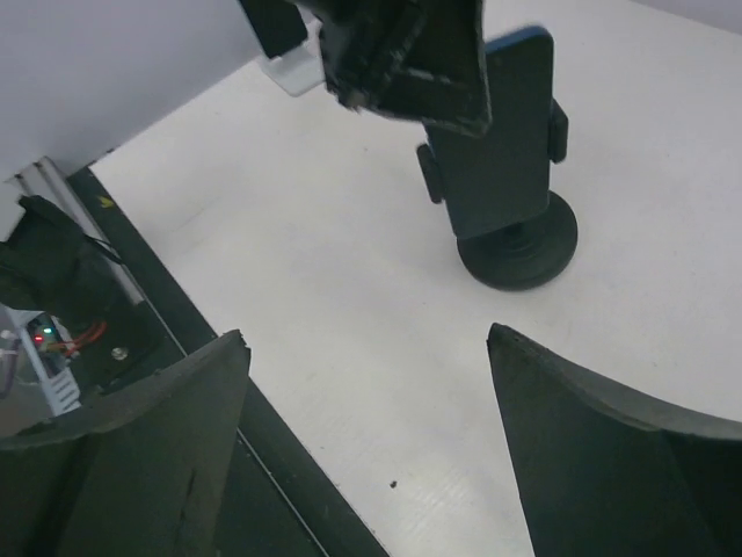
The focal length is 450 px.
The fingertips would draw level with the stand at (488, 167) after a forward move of 15.6cm.
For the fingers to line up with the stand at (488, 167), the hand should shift 7.4cm to the right.
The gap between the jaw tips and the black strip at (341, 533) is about 27.0cm.
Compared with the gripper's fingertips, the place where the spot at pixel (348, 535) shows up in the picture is lower.
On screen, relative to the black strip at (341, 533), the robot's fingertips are higher.
